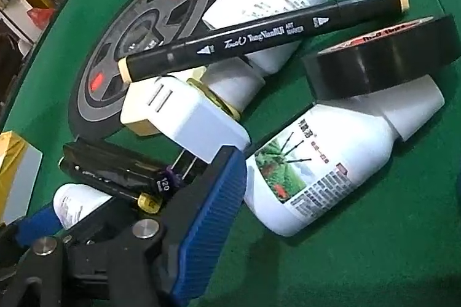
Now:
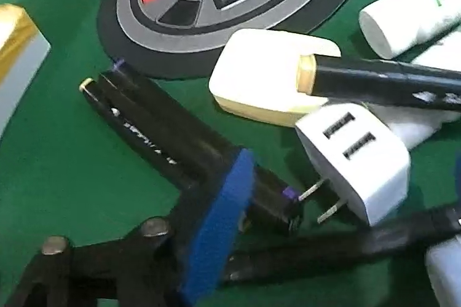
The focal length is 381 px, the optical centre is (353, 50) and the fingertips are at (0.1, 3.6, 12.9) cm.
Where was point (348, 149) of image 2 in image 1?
[159, 107]
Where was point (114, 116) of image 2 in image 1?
[78, 171]
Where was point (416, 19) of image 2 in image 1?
[236, 5]
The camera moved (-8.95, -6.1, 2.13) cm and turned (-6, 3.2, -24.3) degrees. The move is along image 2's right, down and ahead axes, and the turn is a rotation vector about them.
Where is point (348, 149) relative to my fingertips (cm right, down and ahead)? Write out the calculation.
In image 1: (159, 107)
Lens distortion: too large to triangulate
Depth ≈ 12.0 cm
Right of the camera = (x − centre x) × depth ÷ focal length = (348 − 353) × 12.0 ÷ 381 = -0.2 cm
Down from the camera = (y − centre y) × depth ÷ focal length = (149 − 50) × 12.0 ÷ 381 = 3.1 cm
Offset = (right, down, depth) − fingertips = (-0.2, 3.1, 12.0) − (0.1, 3.6, 12.9) = (-0.3, -0.5, -0.9) cm
Would the fingertips close on that exact spot? yes
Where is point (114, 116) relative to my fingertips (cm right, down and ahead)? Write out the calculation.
In image 1: (78, 171)
Lens distortion: too large to triangulate
Depth ≈ 17.7 cm
Right of the camera ≈ -13.2 cm
Down from the camera ≈ 3.6 cm
Offset = (right, down, depth) − fingertips = (-13.2, 3.6, 17.7) − (0.1, 3.6, 12.9) = (-13.3, 0.0, 4.8) cm
Would the fingertips close on that exact spot? no
